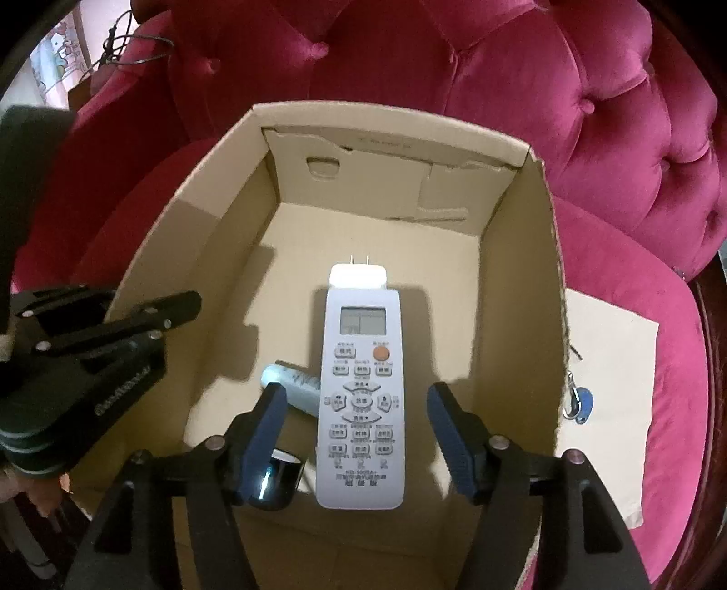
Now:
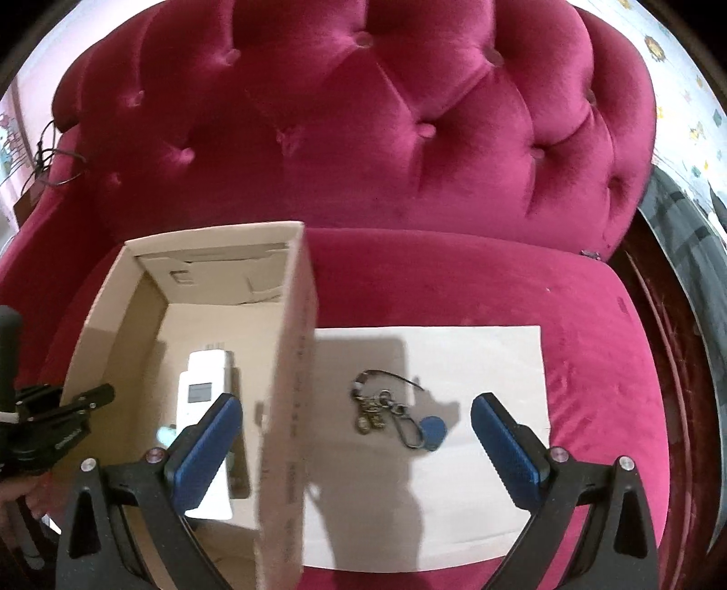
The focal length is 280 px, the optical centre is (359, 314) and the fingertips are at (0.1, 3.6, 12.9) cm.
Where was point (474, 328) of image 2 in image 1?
[616, 307]
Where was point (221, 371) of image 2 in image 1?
[395, 296]
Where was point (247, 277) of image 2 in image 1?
[422, 187]
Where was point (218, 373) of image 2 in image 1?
[391, 296]
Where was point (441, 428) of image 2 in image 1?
[590, 402]
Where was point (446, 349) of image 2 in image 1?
[597, 321]
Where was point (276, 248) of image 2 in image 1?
[484, 161]
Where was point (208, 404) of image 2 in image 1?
[378, 340]
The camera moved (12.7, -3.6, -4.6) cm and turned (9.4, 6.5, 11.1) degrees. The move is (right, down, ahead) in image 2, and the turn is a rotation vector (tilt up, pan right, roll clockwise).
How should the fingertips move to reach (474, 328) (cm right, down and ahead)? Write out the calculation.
In image 1: (616, 307)
Lens distortion: too large to triangulate
Depth by eye ~ 28.8 cm
Right of the camera ~ 12.6 cm
Down from the camera ~ 1.5 cm
From the fingertips = (right, down, depth) - fingertips = (12.6, 1.5, 28.8) - (0.1, 3.6, 12.9) = (12.5, -2.1, 15.9) cm
If I closed now, would that point be between the fingertips? no
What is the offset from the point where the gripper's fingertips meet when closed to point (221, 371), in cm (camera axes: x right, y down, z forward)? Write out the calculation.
In image 1: (395, 296)
Lens distortion: too large to triangulate
Depth by eye ~ 23.1 cm
Right of the camera ~ -12.6 cm
Down from the camera ~ 5.3 cm
From the fingertips = (right, down, depth) - fingertips = (-12.6, 5.3, 23.1) - (0.1, 3.6, 12.9) = (-12.7, 1.7, 10.2) cm
If I closed now, would that point be between the fingertips? no
